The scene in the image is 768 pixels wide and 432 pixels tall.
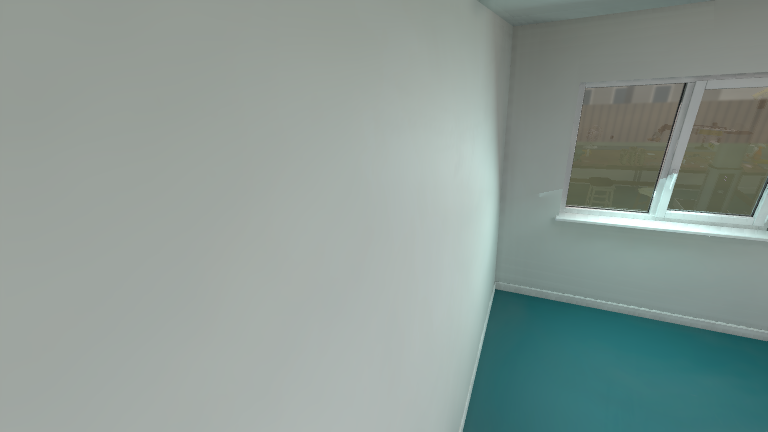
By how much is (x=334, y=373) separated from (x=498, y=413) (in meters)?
2.346

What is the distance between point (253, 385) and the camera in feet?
1.281

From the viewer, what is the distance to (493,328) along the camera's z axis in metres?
3.106

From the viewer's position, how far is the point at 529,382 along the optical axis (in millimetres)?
2563

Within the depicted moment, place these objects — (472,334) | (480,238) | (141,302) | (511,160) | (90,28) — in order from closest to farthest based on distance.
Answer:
(90,28), (141,302), (480,238), (472,334), (511,160)

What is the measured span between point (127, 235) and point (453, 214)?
1162mm

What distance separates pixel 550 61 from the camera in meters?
2.554

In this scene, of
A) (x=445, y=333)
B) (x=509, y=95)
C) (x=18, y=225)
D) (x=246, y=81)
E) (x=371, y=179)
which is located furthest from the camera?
(x=509, y=95)

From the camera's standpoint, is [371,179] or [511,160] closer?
[371,179]

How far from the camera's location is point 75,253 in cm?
22.2

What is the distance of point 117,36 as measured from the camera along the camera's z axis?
23.1 centimetres

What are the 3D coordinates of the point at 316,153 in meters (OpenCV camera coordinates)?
(-0.096, -0.089, 0.453)

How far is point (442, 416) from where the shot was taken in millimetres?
1569

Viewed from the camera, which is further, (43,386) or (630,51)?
(630,51)

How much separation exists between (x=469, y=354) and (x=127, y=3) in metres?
2.465

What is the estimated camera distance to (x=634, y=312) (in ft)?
10.125

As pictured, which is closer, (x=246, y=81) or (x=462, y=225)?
(x=246, y=81)

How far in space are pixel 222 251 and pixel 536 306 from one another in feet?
11.786

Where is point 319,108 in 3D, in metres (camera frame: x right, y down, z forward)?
(-0.091, -0.151, 0.449)

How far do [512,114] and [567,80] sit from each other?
0.468 meters

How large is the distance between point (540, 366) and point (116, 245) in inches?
123.49

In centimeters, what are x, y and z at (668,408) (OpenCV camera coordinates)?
(204.6, 138.4, 228.9)

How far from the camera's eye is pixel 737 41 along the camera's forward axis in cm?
209.0
